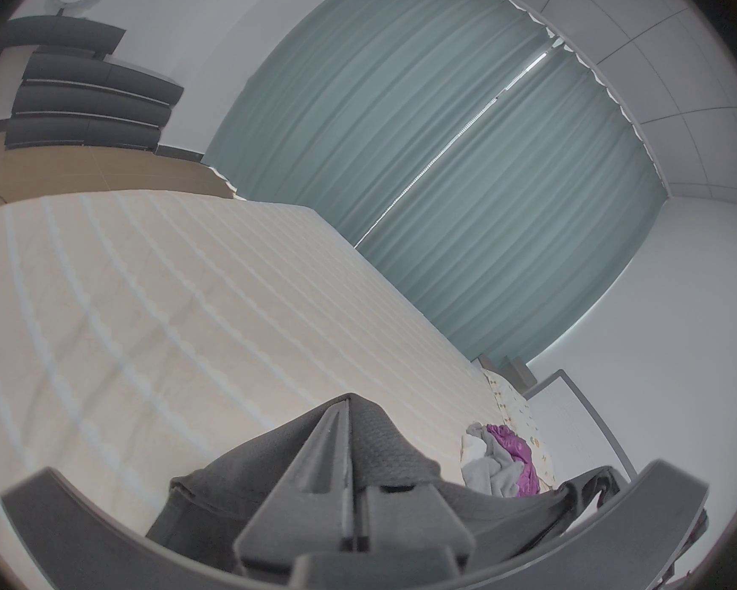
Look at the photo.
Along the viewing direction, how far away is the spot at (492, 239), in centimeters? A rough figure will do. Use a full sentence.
The range from the camera to the spot at (492, 239) is 137 cm.
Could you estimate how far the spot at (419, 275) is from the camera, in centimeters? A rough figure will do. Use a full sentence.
The spot at (419, 275) appears at a camera distance of 153 cm.
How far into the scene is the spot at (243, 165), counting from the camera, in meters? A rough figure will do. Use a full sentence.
The spot at (243, 165) lies at roughly 1.47 m from the camera.
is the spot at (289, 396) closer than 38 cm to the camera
Yes
